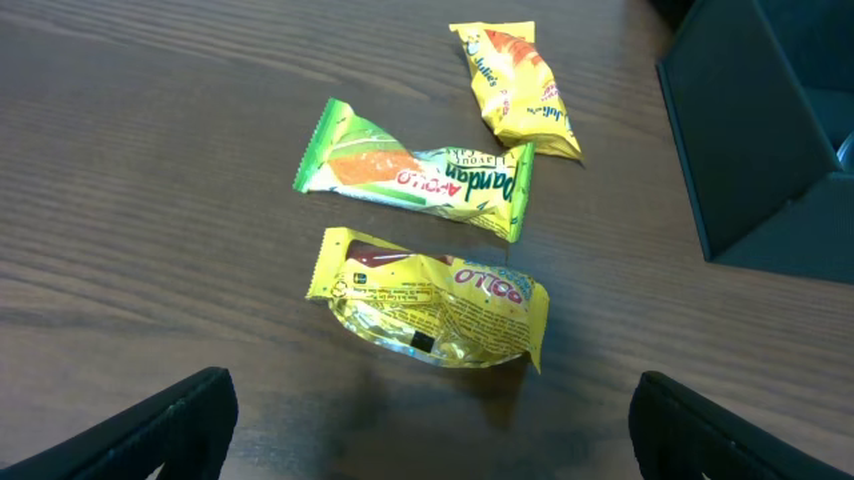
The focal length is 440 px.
Only counting the approach direction, the crinkled yellow snack packet at pixel [451, 311] is forward of the fingertip plane by 0.082 metres.
To line the gripper up with the crinkled yellow snack packet at pixel [451, 311], it needs to move 0.010 metres right.
